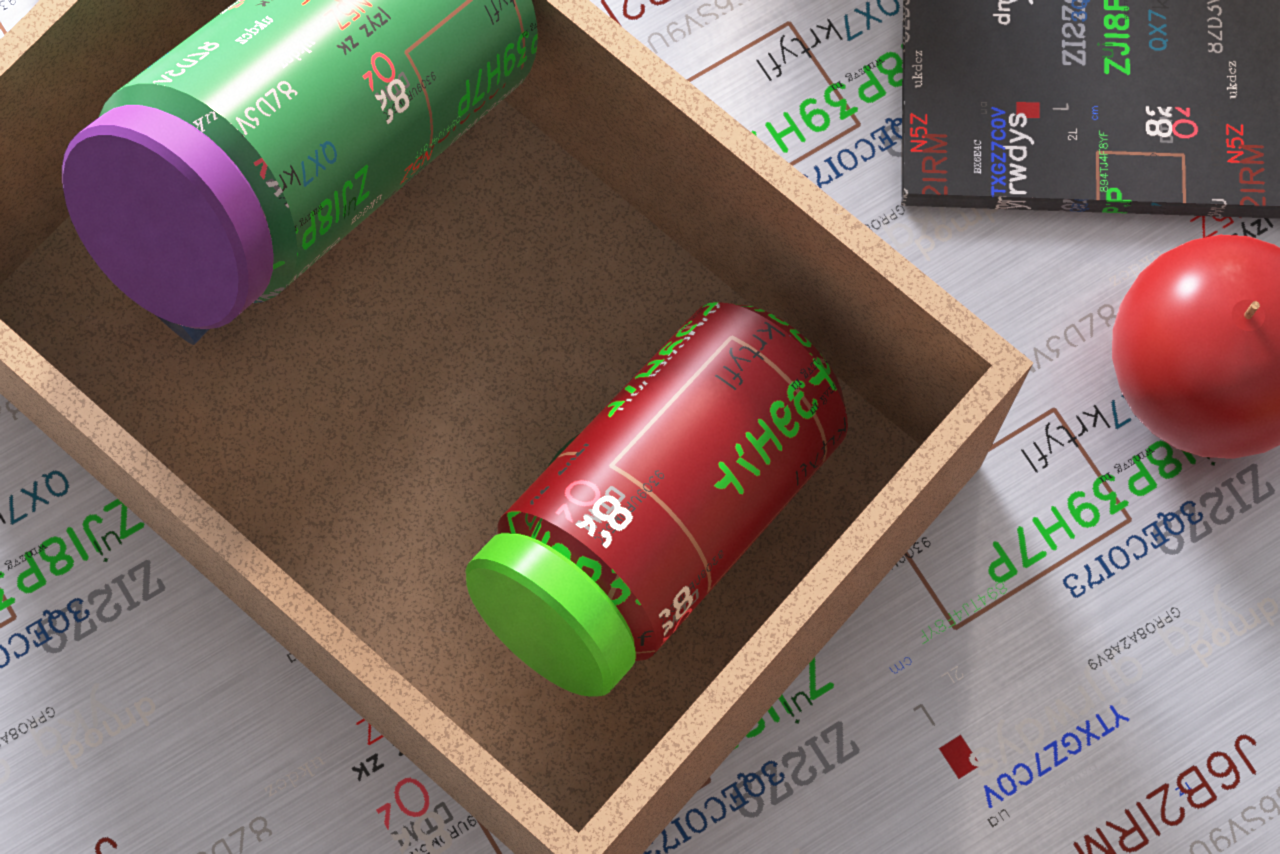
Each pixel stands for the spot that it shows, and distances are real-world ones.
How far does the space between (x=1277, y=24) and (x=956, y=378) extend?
0.698ft

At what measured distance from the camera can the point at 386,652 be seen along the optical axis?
890 millimetres

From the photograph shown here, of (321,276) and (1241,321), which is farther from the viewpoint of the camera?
(321,276)

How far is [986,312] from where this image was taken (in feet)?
3.039

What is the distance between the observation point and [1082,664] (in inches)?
35.19

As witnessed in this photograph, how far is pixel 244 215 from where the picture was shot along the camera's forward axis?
0.740 m

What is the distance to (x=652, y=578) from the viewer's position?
0.802 meters

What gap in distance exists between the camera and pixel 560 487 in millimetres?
811

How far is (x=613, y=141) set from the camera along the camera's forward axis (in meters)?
0.890

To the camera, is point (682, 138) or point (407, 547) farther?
point (407, 547)

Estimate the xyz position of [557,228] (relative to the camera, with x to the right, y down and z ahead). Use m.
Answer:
(-0.028, -0.068, 0.930)

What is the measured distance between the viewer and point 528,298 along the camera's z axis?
92.3 cm

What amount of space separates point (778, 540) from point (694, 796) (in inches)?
3.52

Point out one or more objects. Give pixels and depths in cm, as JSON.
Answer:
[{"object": "jar", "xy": [279, 140], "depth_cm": 74.8}]

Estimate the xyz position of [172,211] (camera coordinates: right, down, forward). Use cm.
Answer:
(-12.9, -5.9, 74.5)

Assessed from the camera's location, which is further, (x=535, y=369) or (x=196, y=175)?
(x=535, y=369)

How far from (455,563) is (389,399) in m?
0.061

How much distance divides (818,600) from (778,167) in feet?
0.436
